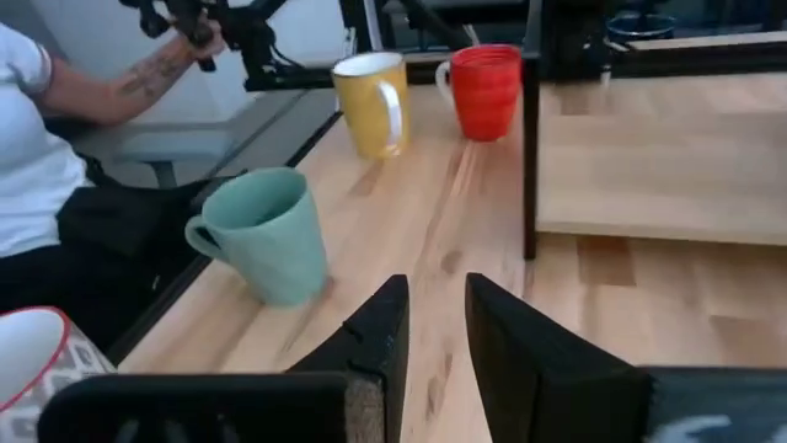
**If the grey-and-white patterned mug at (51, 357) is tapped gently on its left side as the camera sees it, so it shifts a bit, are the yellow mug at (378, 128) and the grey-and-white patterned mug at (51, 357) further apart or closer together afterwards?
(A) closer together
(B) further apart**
A

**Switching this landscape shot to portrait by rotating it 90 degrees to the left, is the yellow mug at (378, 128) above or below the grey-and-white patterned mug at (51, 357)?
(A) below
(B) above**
B

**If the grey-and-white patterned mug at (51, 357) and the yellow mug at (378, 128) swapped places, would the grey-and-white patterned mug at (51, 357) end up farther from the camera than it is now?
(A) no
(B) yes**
B

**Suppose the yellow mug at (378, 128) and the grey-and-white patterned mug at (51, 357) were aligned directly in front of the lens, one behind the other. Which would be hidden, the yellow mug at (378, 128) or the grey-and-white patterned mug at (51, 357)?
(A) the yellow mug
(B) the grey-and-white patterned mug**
A

